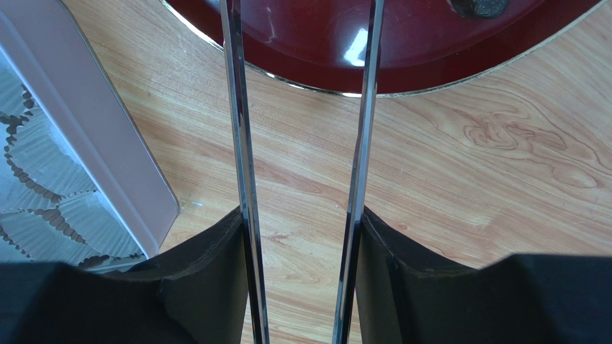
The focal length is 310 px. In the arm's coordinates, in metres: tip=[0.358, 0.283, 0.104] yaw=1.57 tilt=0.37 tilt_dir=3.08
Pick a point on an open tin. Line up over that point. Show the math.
Open tin: pixel (101, 150)
Spot straight below the gripper: (299, 137)
Error right in the picture ≈ -0.119 m
Error up in the picture ≈ 0.011 m (as if seen from straight overhead; perspective puts the point's pixel below the landing spot)
Picture right, in the arm's axes = (cos(yaw), sin(yaw)) = (cos(1.57), sin(1.57)) = (0.001, 1.000)
Picture up, in the arm's axes = (-sin(yaw), cos(yaw)) = (-1.000, 0.001)
Move = error right × picture right + error up × picture up = -0.119 × (0.001, 1.000) + 0.011 × (-1.000, 0.001) = (-0.011, -0.119) m
Target = tip + move = (0.358, 0.283) + (-0.011, -0.119) = (0.347, 0.164) m
Distance to move = √((-0.011)² + (-0.119)²) = 0.120 m
Lined up to begin with (within 0.02 m)? 0.120 ≥ 0.02, so no
